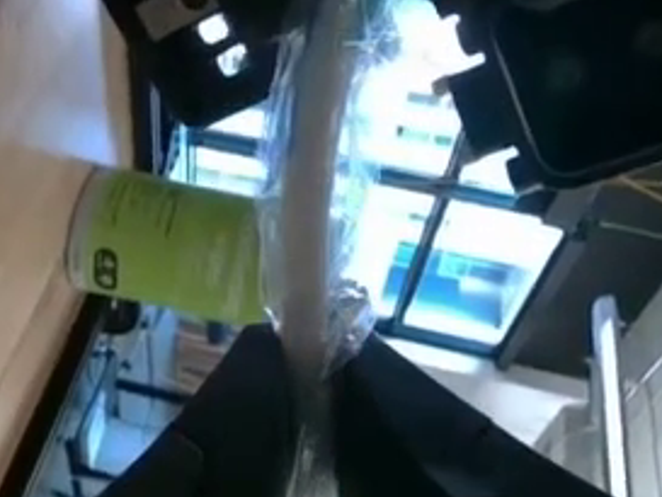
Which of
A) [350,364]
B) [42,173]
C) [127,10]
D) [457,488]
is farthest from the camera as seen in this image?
[42,173]

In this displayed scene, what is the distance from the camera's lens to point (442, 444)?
72 mm

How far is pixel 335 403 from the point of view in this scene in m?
0.092

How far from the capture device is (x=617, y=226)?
14.519ft

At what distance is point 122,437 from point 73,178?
346.9 cm

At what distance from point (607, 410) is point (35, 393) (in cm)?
397.7

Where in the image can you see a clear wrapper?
[323, 100]

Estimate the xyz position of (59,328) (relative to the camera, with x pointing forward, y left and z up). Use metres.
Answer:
(0.616, 0.219, -0.065)

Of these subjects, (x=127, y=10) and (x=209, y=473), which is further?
(x=127, y=10)

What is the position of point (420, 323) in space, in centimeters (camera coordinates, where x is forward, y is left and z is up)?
(478.5, -51.3, -44.2)

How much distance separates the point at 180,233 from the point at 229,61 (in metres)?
0.417

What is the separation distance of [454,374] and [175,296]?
4406 millimetres

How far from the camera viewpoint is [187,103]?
0.604 feet

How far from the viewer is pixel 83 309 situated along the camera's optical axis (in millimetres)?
660

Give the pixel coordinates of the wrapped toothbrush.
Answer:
(294,306)

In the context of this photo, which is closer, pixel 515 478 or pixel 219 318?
pixel 515 478

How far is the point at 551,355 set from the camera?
4.865 m

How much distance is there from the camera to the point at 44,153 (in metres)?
0.501

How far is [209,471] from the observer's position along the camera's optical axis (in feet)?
0.213
